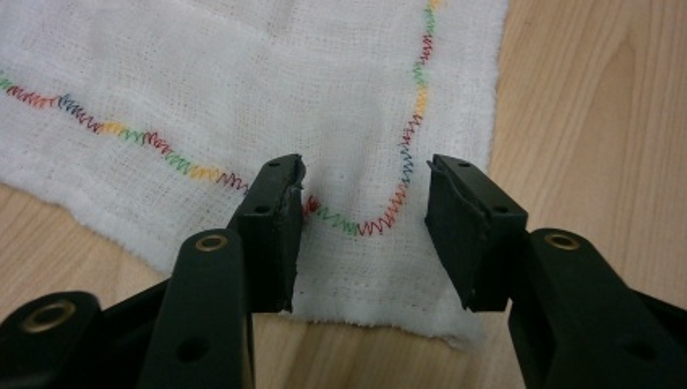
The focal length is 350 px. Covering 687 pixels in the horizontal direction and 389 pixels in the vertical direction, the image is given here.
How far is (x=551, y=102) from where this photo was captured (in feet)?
0.418

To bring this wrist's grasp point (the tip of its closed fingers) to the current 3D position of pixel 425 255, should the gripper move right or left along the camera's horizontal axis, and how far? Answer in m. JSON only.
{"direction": "right", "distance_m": 0.020}

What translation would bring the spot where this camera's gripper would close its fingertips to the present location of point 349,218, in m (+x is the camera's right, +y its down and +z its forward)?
(-0.003, 0.012, 0.003)

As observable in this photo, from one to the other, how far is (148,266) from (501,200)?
9.9 cm

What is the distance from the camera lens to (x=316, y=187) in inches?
4.50

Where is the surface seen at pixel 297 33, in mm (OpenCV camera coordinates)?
(-18, -63, 137)

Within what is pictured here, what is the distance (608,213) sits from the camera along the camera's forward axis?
113 millimetres

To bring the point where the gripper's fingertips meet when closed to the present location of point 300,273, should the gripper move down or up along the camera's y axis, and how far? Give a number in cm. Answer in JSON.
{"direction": "down", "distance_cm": 2.8}

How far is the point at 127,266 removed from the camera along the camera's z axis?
4.11 inches

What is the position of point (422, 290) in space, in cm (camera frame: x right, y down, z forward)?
(2.3, 2.8, 10.3)

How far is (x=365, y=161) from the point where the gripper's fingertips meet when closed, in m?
0.012

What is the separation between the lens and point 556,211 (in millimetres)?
113

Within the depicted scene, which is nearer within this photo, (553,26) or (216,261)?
(216,261)

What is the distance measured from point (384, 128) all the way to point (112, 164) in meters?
0.092

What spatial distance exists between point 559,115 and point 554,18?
47 mm

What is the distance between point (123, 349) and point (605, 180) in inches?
5.56

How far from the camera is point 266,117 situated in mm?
123

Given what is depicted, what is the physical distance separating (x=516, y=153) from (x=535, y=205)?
1.9 centimetres

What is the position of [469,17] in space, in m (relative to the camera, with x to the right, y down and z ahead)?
(0.051, -0.072, 0.141)

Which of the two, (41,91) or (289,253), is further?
(41,91)

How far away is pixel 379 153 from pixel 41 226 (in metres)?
0.109

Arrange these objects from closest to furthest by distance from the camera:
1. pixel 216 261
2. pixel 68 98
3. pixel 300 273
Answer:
pixel 216 261 < pixel 300 273 < pixel 68 98

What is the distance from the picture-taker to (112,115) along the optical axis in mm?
122

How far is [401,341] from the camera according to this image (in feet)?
0.323

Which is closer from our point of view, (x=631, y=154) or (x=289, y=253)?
(x=289, y=253)

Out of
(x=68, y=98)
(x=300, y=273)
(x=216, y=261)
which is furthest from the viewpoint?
(x=68, y=98)

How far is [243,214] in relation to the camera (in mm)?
72
